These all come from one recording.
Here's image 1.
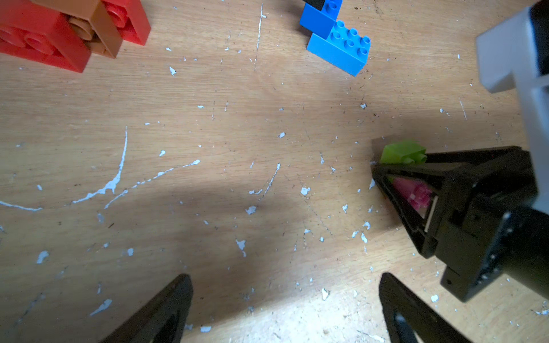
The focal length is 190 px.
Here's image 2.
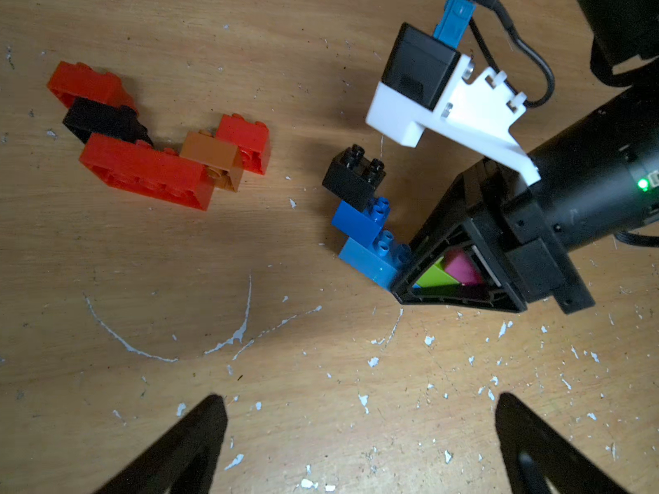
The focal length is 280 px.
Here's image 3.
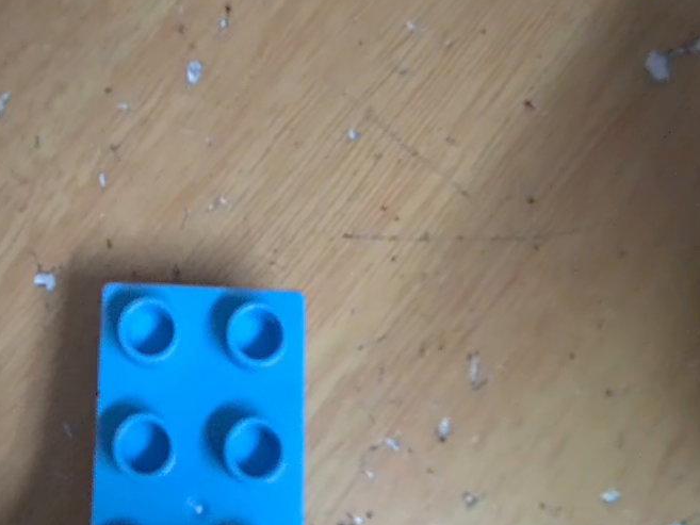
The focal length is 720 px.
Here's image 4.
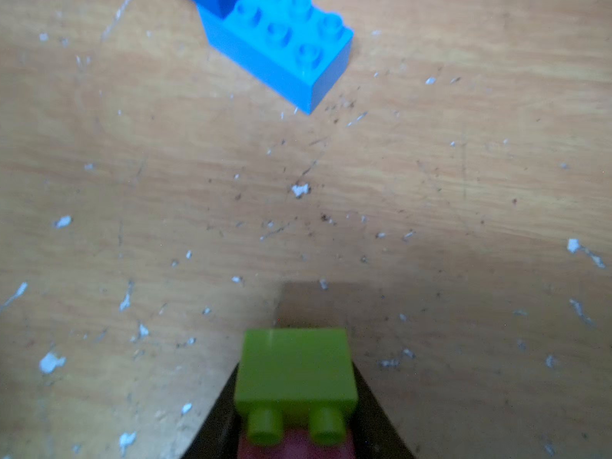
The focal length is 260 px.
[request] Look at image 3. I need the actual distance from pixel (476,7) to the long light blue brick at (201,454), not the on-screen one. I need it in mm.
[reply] 99
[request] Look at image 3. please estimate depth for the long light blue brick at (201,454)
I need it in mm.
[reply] 94
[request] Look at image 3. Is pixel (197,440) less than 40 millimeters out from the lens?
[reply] no
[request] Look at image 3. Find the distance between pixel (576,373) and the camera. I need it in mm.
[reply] 139
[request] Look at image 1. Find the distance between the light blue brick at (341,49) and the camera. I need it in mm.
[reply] 198
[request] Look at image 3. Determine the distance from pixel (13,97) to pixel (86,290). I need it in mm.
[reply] 36
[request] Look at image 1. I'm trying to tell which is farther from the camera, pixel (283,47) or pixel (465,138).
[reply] pixel (465,138)
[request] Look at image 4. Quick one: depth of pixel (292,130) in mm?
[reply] 121
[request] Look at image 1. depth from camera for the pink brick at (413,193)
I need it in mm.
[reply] 159
